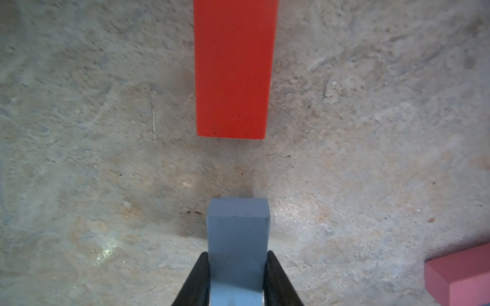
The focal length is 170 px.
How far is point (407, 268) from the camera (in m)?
0.112
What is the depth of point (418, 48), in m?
0.073
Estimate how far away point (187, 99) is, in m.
0.079
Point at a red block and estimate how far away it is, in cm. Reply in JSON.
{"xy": [222, 52], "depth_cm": 6.5}
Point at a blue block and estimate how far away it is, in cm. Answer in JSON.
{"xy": [240, 239], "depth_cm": 7.7}
